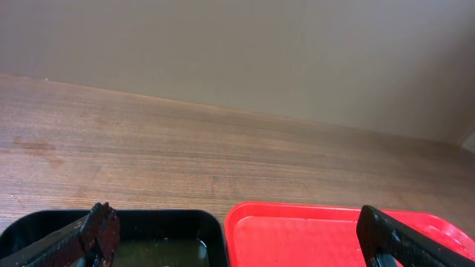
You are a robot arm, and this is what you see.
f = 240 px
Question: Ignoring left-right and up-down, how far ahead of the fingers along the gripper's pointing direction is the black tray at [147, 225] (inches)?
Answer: 4.5 inches in the pointing direction.

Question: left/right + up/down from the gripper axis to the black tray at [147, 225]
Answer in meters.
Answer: You'd move 0.095 meters left and 0.127 meters down.

